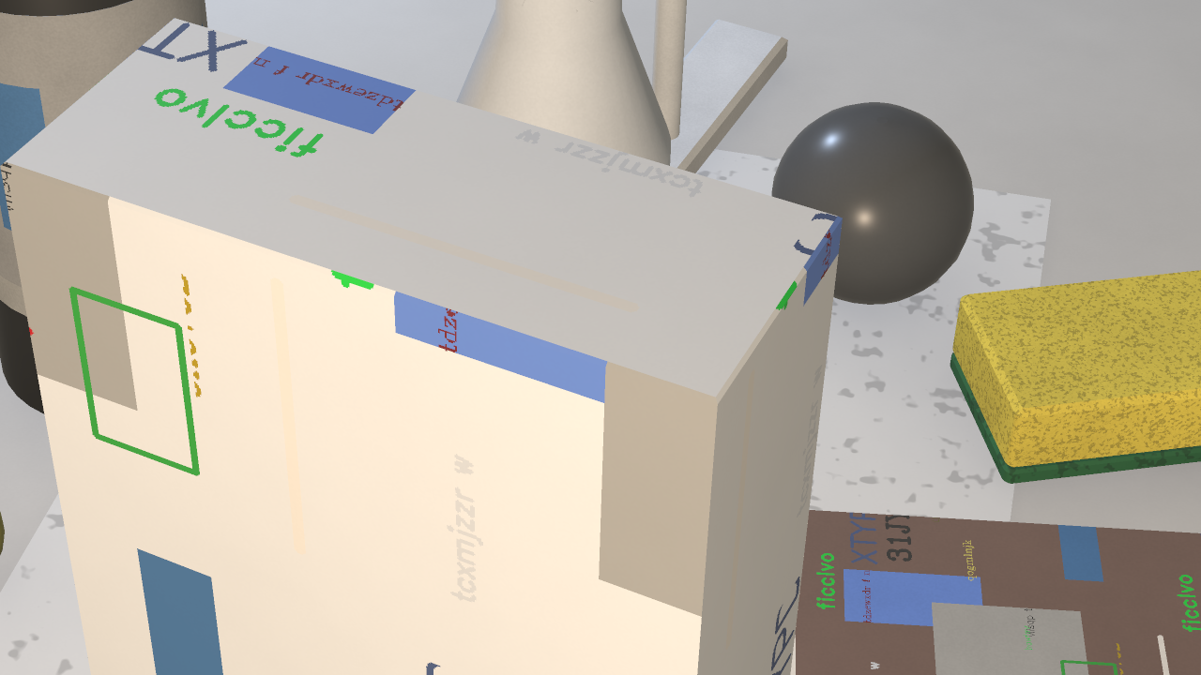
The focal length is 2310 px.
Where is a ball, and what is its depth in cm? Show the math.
Position in the image: (882, 197)
Edge pixels: (828, 112), (933, 283)
Size in pixels = sqrt((933 - 828)**2 + (283 - 112)**2) = 201 px
Actual size ~ 6.5 cm
Distance from the camera = focal length * actual size / size in pixels = 2310 * 6.5 / 201 = 74.7 cm
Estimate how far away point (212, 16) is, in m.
0.904
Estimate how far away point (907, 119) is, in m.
0.743
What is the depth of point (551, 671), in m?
0.484
